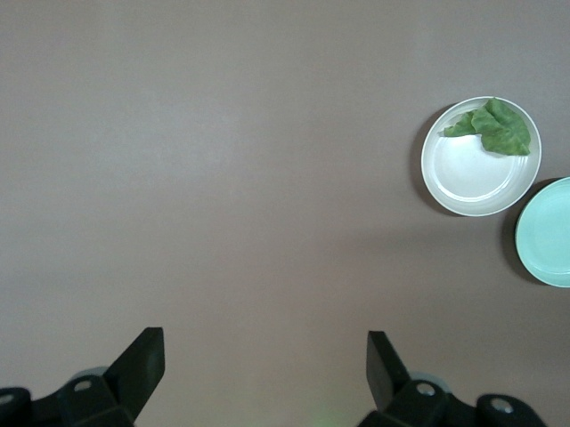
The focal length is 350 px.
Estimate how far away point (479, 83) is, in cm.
57.4
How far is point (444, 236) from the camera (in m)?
0.618
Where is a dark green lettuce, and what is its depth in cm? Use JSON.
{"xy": [495, 130], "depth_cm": 55.3}
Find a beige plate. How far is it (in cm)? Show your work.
Location: (463, 180)
Edges: (441, 116), (521, 196)
Size in pixels = √((521 - 441)² + (196 - 116)²) = 113 px
Real size ≈ 19.4 cm
Depth = focal length · real size / size in pixels = 350 · 19.4 / 113 = 60.1 cm
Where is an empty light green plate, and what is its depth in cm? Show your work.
Location: (550, 238)
Edges: (542, 189), (542, 281)
Size in pixels = 281 - 189 = 92 px
Real size ≈ 16.5 cm
Depth = focal length · real size / size in pixels = 350 · 16.5 / 92 = 62.8 cm
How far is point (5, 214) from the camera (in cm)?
63.1
